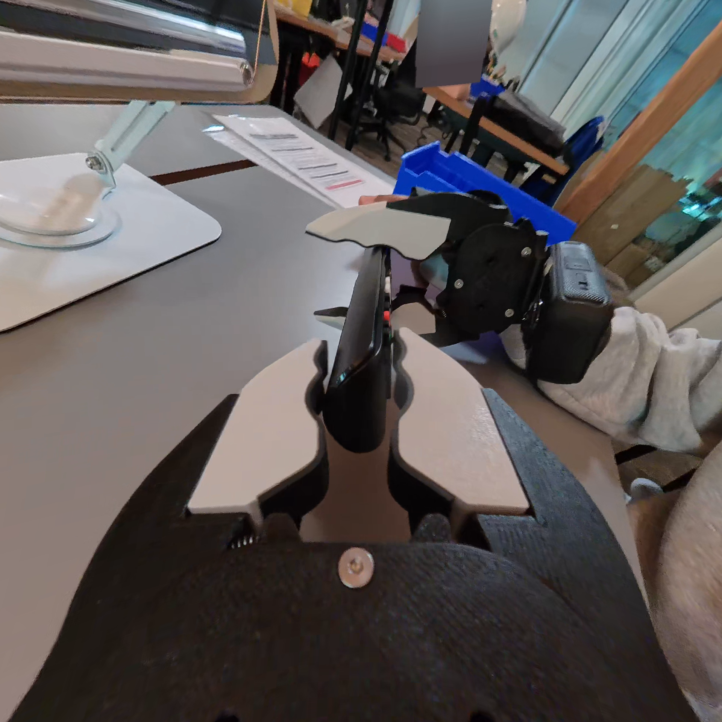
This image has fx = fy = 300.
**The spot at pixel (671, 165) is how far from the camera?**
around 3771 mm

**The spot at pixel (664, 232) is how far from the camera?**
around 3441 mm

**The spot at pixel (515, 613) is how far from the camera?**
around 45 mm

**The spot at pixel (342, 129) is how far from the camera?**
around 3335 mm

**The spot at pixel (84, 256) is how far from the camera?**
around 235 mm

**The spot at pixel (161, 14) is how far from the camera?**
around 169 mm

